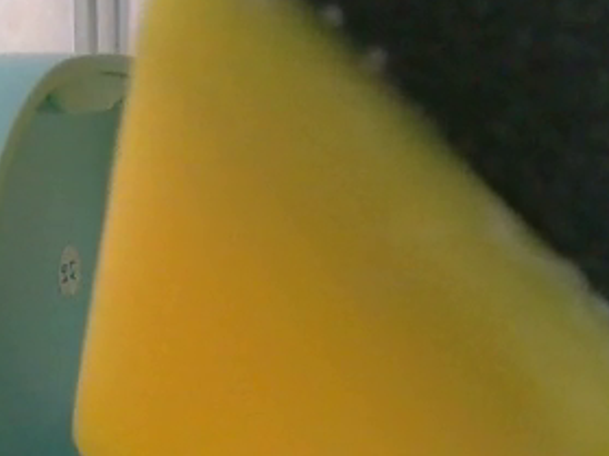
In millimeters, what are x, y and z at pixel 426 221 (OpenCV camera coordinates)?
(4, 0, 31)

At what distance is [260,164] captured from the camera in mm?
33

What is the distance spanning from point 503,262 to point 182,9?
0.01 m

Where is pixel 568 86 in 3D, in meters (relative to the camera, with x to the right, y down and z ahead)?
(0.009, -0.005, 0.030)

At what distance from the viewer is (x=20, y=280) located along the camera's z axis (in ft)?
0.25

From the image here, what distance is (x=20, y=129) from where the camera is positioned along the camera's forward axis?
2.51 inches

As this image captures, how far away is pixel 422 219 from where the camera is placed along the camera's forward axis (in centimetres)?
3.1

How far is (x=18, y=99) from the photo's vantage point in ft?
0.21

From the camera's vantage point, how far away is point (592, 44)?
0.03m

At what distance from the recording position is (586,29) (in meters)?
0.03

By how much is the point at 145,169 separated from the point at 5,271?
42 millimetres

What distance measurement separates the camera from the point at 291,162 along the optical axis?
32 mm

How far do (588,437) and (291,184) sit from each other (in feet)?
0.05

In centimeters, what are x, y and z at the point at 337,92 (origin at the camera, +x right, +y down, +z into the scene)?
(0.1, -0.5, 3.1)

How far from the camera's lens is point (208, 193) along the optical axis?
34 millimetres

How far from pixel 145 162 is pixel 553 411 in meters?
0.02
